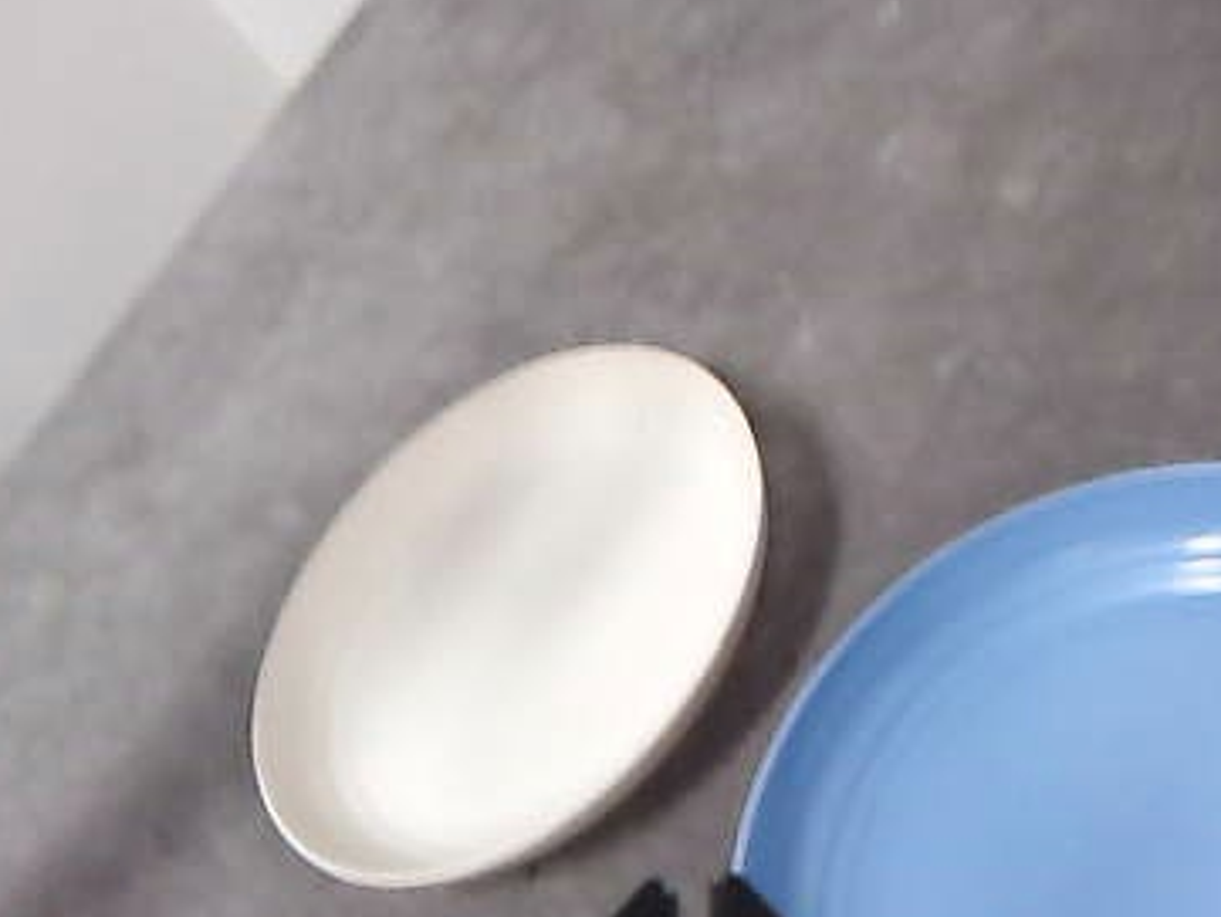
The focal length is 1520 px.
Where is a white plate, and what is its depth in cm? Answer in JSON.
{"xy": [512, 617], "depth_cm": 50.9}
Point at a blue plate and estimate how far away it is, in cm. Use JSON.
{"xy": [1219, 813], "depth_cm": 34.1}
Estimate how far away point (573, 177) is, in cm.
64.6
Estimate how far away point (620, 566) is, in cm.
48.7
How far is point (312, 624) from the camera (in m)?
0.534
